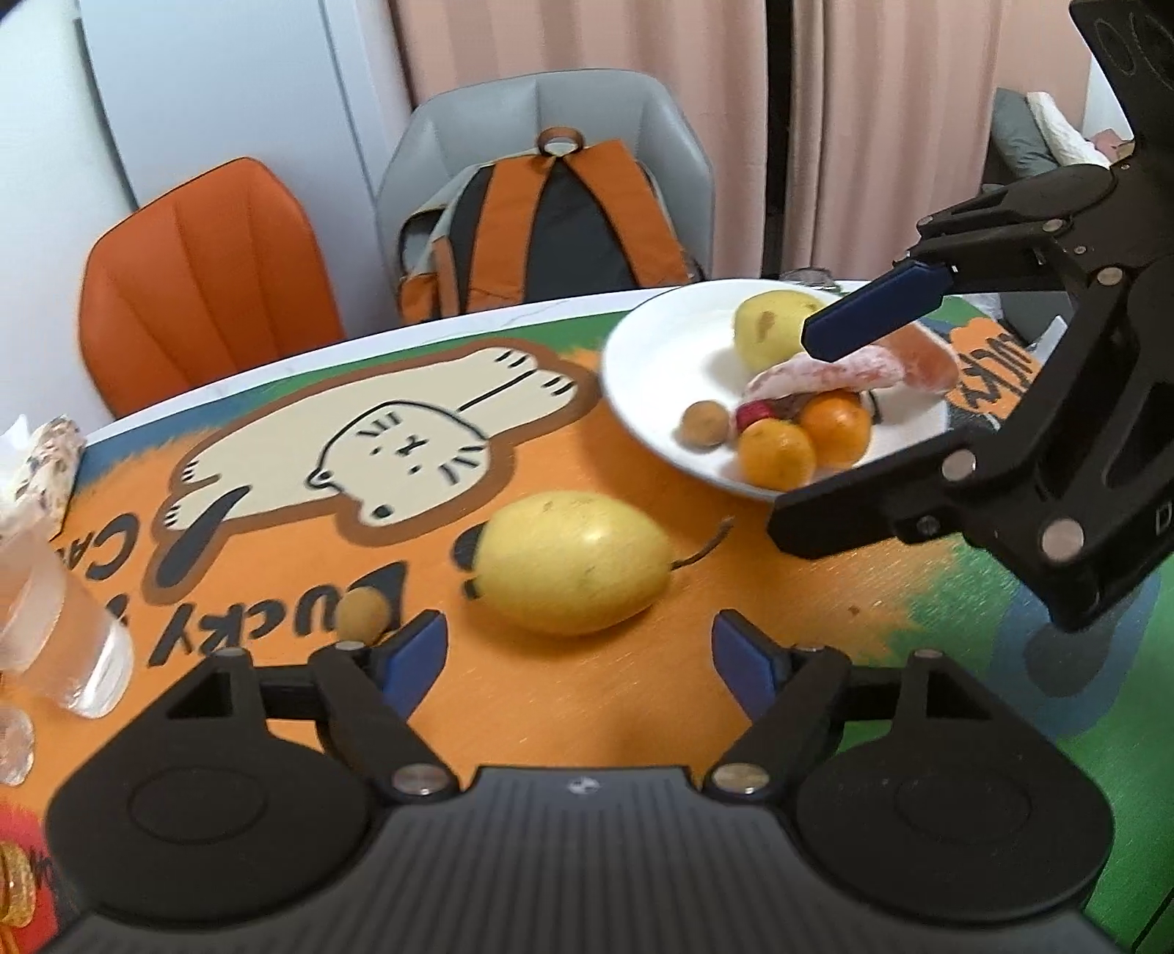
To reach the yellow fruit seen at (x=776, y=455), does the backpack seen at (x=544, y=223) need to go left or right, judging by the image? Answer in JSON.
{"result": "right"}
Toward the small brown round fruit seen at (x=703, y=422), does the backpack seen at (x=544, y=223) need to move up or down in the image? Answer in JSON.
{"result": "down"}
The yellow fruit seen at (x=776, y=455) is staying where it is; to get the backpack seen at (x=544, y=223) there, must it go farther from the camera or closer to it? Answer in JSON.
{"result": "closer"}
